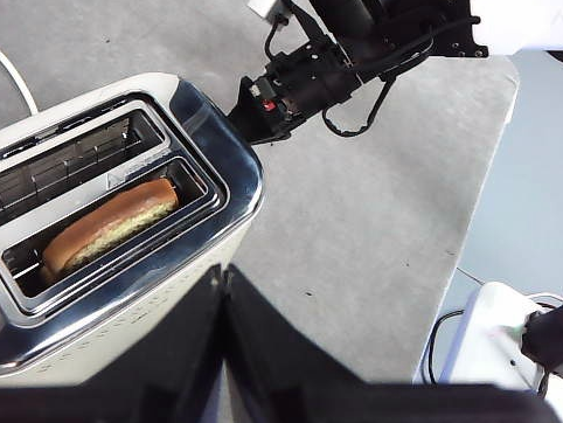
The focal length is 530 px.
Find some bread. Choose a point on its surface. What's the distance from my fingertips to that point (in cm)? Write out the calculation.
Where the fingertips would meet: pixel (226, 302), depth ≈ 12.3 cm
Bread: pixel (134, 209), depth ≈ 37.1 cm
Forward = object depth − fingertip depth = 37.1 − 12.3 = 24.8 cm
Right of the fingertips ≈ -6.2 cm
Down from the fingertips ≈ -0.5 cm
Straight-line distance = √(forward² + right² + down²) = √(24.8² + (-6.2)² + (-0.5)²) = 25.6 cm
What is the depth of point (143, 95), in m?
0.42
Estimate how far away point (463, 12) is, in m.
0.38
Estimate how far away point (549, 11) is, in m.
0.35
